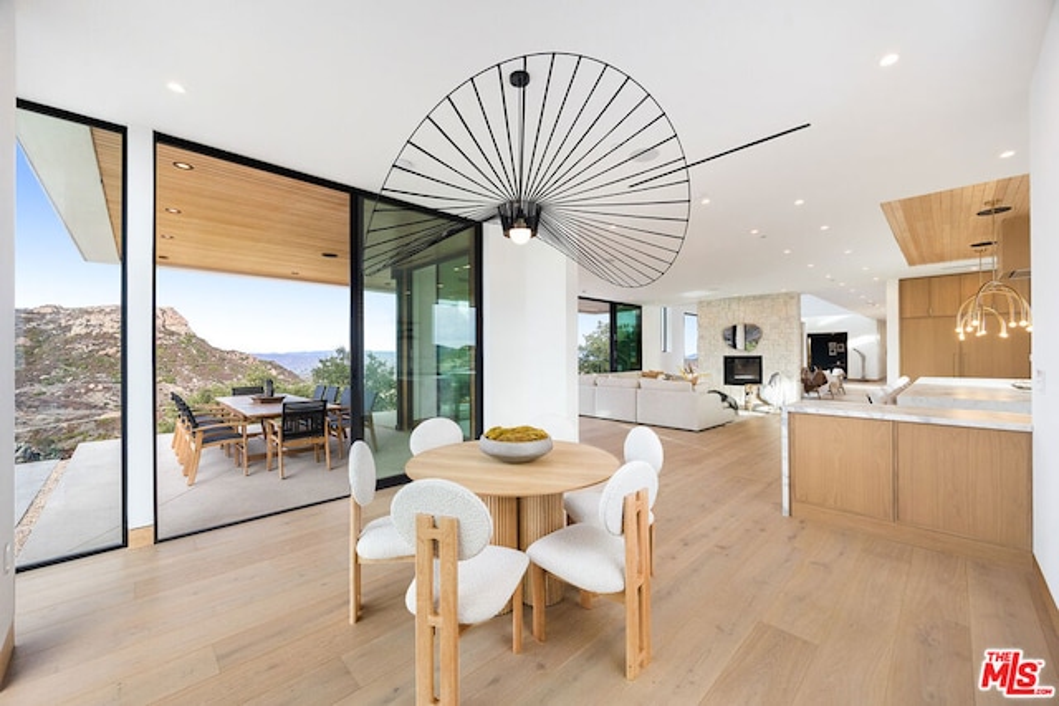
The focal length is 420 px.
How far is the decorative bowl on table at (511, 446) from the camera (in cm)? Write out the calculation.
Opposite edges: (479, 444), (552, 444)
True span ≈ 37.6 cm
Apparent span = 552 − 479 = 73 px
Distance from the camera = focal length × true span / apparent span = 420 × 37.6 / 73 = 216.3 cm
